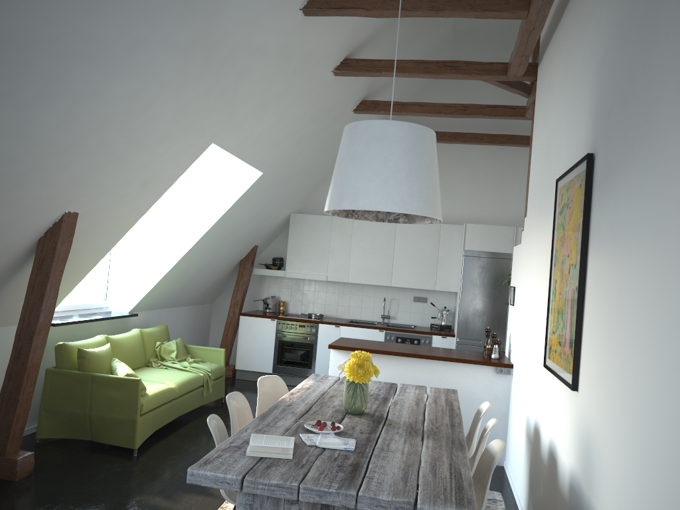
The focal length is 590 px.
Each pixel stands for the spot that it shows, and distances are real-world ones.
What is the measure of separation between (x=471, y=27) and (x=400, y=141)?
486cm

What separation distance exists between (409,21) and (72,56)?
3.99 meters

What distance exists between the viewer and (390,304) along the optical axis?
849 centimetres

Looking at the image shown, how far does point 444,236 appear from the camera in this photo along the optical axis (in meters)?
7.96

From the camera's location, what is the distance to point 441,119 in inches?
334

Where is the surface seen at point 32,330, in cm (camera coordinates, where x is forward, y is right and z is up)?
(404, -211, -52)

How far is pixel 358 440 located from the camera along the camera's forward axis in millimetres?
2934

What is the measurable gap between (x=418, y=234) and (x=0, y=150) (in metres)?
5.66

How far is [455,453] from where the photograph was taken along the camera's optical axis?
286cm

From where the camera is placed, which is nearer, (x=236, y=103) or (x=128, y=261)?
(x=236, y=103)

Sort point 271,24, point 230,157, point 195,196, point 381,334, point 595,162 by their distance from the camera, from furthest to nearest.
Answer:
point 381,334 → point 195,196 → point 230,157 → point 271,24 → point 595,162

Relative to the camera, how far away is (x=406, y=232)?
8045 millimetres

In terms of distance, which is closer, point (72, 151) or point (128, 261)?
point (72, 151)

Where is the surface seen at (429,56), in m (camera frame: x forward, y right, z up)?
(7.56, 1.15, 2.54)

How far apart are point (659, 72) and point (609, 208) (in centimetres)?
67

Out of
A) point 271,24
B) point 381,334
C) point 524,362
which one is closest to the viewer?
point 271,24

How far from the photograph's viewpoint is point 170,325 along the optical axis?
757 cm

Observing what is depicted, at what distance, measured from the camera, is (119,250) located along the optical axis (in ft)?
21.5

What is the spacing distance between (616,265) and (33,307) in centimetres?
365

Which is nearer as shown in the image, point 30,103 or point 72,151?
point 30,103

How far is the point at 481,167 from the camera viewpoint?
8.36m

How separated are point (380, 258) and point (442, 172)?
157cm

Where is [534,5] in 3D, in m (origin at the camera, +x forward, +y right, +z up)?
(3.93, 1.30, 1.67)
